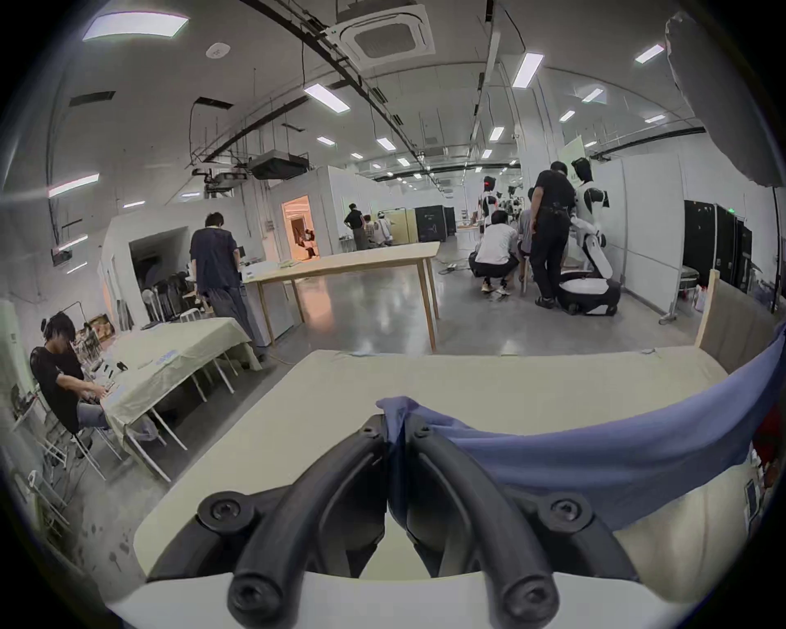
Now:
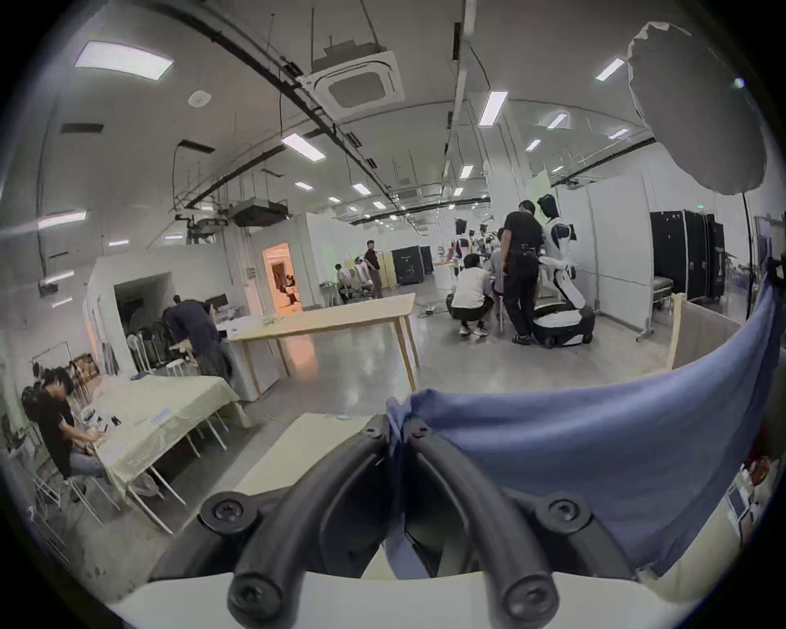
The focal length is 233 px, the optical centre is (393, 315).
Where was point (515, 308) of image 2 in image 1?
[541, 268]
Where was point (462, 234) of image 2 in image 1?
[490, 191]
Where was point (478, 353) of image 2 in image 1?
[499, 311]
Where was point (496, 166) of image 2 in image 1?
[528, 130]
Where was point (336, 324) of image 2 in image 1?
[355, 264]
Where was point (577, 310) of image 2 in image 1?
[604, 279]
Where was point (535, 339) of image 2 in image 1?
[559, 304]
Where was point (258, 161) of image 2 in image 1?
[278, 113]
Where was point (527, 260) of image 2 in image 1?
[558, 218]
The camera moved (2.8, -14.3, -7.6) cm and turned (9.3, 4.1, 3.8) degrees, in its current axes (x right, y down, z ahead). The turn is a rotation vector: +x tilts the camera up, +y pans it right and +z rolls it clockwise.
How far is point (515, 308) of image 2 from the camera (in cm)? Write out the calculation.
Match in image 1: (541, 268)
Lens distortion: too large to triangulate
Depth by eye ~ 222.1 cm
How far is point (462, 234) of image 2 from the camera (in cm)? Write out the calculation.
Match in image 1: (490, 191)
Lens distortion: too large to triangulate
Depth by eye ~ 343.1 cm
